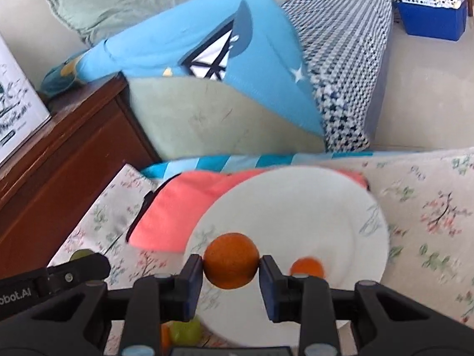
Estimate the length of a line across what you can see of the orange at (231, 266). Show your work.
Actual size ≈ 2.6 cm
Edge pixels: (231, 232), (231, 288)
Apparent size = 288 - 232 = 56 px
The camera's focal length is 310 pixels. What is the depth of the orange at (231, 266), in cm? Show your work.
Depth = focal length * actual size / apparent size = 310 * 2.6 / 56 = 14.4 cm
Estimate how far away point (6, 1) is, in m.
0.570
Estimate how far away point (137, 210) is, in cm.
47.5
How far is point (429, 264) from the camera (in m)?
0.230
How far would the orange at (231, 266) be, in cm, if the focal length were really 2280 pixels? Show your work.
Depth = focal length * actual size / apparent size = 2280 * 2.6 / 56 = 105.9 cm
